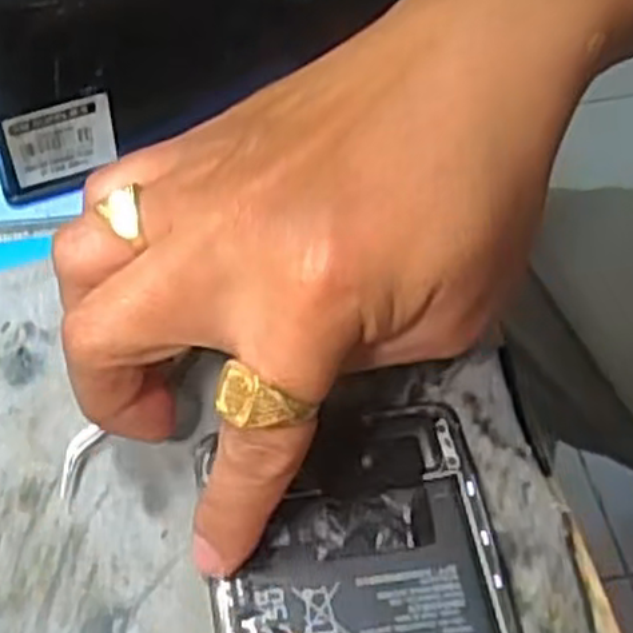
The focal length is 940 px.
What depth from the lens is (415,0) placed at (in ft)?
0.844

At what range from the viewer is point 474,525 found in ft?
0.884

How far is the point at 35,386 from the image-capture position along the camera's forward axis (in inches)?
11.22

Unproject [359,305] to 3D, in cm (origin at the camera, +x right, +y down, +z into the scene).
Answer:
(0.9, -0.3, 22.2)

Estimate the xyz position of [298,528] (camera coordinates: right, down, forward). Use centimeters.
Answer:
(-0.6, 5.5, 26.6)

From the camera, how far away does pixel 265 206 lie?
0.752 feet

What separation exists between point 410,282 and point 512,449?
8.2 cm

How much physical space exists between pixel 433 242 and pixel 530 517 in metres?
0.093

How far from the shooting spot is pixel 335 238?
22.0 centimetres

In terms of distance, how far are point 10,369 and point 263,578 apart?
0.321ft

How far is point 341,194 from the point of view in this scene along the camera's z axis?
22.5 cm

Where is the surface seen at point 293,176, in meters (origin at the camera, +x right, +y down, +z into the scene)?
(-0.006, -0.035, 0.232)

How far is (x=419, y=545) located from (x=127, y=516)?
0.079 meters

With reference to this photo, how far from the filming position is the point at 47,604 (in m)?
0.260

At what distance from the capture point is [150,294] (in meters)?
0.228

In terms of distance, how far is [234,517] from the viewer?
9.60 inches
